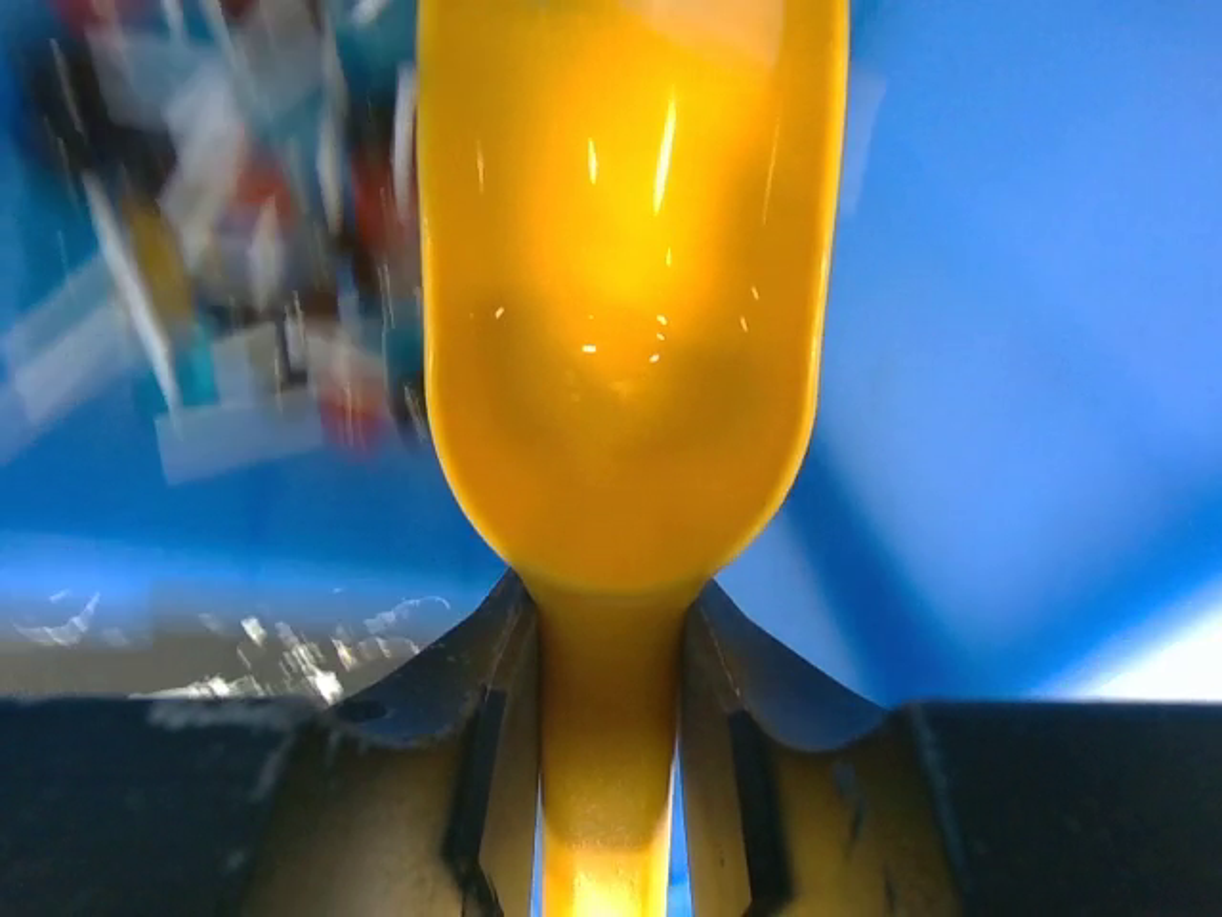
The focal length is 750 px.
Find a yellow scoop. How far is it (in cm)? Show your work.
Location: (631, 157)
Edge pixels: (442, 458), (800, 458)
Size in pixels = 800 - 442 = 358 px
Actual size: about 5.8 cm
Depth = focal length * actual size / size in pixels = 750 * 5.8 / 358 = 12.2 cm
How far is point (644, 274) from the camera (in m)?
0.117
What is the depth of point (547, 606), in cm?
11.8
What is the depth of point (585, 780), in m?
0.120
